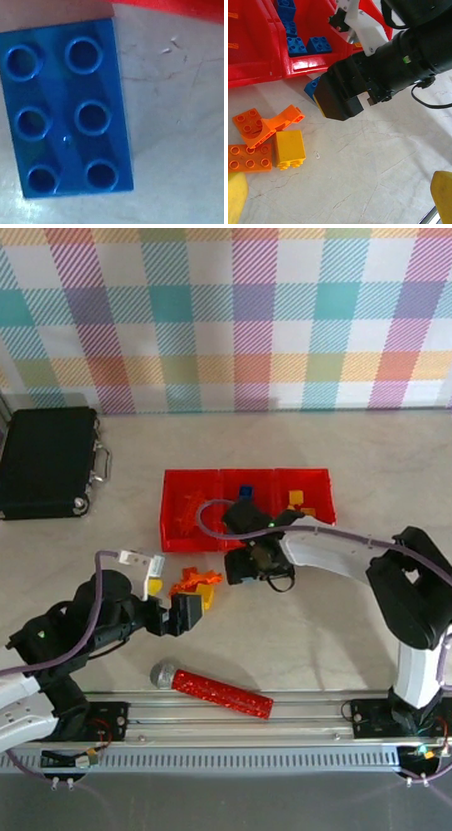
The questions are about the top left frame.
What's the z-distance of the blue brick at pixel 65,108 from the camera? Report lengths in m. 0.094 m
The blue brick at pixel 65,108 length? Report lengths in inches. 1.8 in
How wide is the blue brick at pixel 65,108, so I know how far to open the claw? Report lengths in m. 0.031 m
